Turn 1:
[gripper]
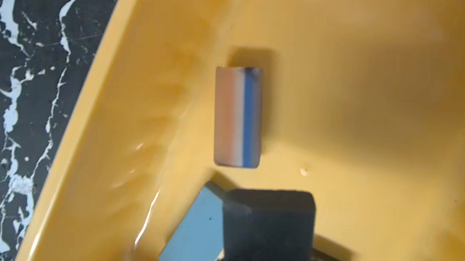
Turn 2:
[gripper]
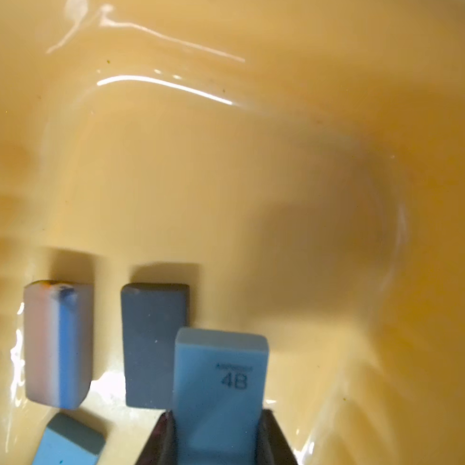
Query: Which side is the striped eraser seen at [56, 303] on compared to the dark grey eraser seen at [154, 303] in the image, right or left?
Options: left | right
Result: left
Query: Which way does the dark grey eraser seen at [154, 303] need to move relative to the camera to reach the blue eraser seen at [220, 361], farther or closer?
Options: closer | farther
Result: closer
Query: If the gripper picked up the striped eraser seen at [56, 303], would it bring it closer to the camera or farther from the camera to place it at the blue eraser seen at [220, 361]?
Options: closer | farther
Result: closer
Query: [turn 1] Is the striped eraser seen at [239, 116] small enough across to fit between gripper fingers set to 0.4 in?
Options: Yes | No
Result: No
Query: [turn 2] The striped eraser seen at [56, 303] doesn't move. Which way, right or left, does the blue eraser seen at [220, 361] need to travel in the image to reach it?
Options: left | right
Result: left
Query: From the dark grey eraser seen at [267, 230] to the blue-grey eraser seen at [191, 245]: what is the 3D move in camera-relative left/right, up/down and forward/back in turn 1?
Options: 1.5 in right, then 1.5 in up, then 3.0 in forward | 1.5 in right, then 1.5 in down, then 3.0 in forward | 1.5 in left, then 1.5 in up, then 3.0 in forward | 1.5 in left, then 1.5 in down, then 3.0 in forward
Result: 1.5 in left, then 1.5 in down, then 3.0 in forward
